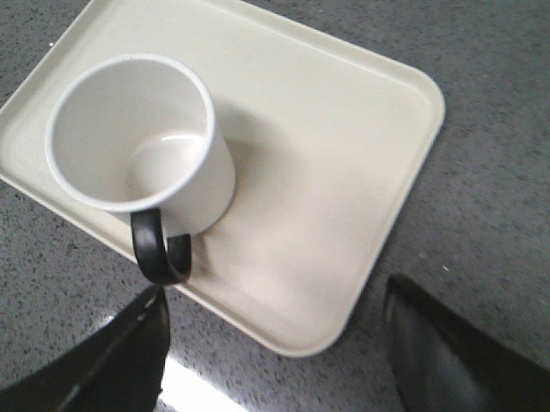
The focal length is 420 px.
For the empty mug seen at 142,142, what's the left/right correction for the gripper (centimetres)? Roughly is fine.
left by 10cm

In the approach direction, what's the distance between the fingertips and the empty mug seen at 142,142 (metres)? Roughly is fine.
0.22m

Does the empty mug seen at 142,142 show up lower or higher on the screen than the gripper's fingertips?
higher

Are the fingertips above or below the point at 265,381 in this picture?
above

